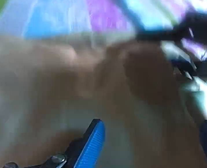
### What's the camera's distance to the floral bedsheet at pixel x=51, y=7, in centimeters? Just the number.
33.4

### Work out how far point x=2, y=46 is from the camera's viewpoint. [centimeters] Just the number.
22.7

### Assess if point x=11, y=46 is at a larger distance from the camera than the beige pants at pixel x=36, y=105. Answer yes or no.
Yes.

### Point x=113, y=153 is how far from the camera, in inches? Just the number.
6.2

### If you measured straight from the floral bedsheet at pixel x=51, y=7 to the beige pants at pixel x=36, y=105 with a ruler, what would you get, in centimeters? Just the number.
23.9

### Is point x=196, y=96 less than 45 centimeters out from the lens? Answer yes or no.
Yes.

